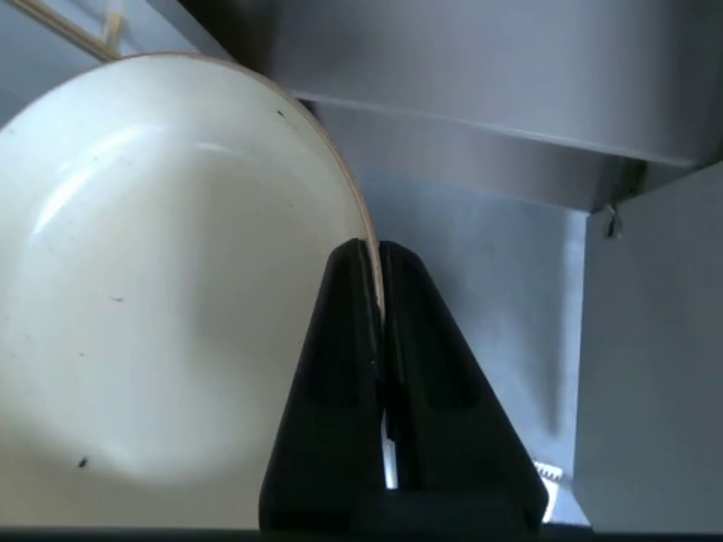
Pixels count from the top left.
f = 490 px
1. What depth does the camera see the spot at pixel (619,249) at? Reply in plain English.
About 600 millimetres.
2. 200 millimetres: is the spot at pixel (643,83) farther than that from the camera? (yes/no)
Yes.
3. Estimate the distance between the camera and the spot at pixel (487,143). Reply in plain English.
Approximately 695 millimetres.
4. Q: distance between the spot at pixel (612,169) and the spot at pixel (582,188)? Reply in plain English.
43 millimetres or so.
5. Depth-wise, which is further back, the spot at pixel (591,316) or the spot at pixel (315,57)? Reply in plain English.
Looks like the spot at pixel (591,316).
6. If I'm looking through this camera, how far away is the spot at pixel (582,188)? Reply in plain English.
That's 677 millimetres.
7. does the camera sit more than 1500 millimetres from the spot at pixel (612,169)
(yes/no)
No.
